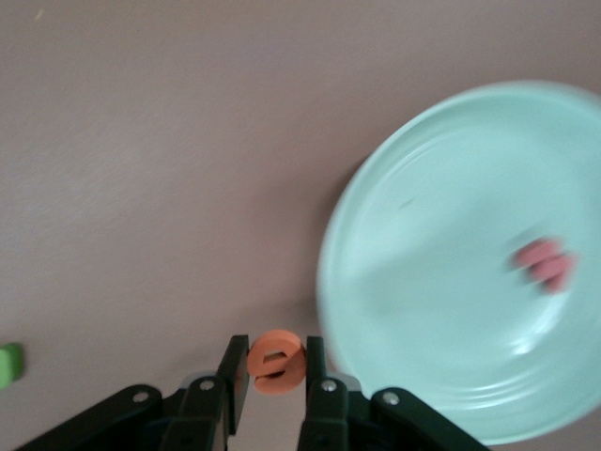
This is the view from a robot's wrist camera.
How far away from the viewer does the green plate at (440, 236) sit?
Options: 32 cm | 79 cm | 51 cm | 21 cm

21 cm

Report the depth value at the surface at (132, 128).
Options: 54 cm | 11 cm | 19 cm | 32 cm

19 cm

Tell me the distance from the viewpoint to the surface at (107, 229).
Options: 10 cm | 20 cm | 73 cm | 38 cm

20 cm

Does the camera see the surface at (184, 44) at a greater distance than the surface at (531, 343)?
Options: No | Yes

No

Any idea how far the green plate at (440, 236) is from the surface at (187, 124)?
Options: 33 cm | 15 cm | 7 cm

15 cm

